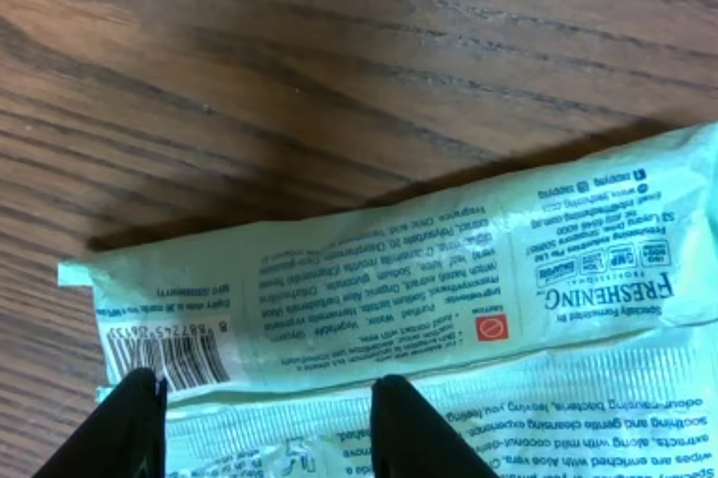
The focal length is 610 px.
Operator: How much further along its pointing direction must the tool tip go to reach the level of the barcode? Answer in a sentence.
Robot: The forward distance from the fingertips along the tool axis to the barcode is 21 mm.
Operator: What's the horizontal offset of the barcode from the tool tip in this view? Answer in a sentence.
Robot: The left/right gap between the gripper fingers and the barcode measures 19 mm to the left.
Operator: Estimate how much forward motion is left before the fingertips draw even with the teal packet at column 587, row 250. Answer in a sentence.
Robot: Only counting the approach direction, the teal packet at column 587, row 250 is forward of the fingertip plane by 20 mm.
Operator: Looking at the gripper, is the teal packet at column 587, row 250 off to its left or its right? Answer in a sentence.
Robot: The teal packet at column 587, row 250 is positioned to the gripper's right.
